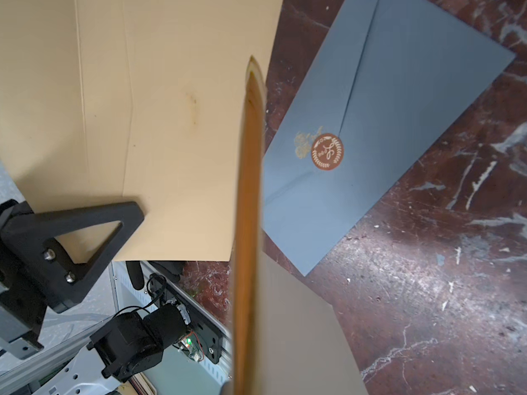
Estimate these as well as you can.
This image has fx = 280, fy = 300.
Which side edge of the image is the envelope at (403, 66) close to, left or right?
=> Right.
In top-left-origin pixel coordinates, would checking whether the y of the envelope exceeds the y of the round seal return true?
=> No.
If the image is split into two equal columns numbered 0 and 1 from the left, which holds the envelope, column 1 or column 0?
=> Column 1.
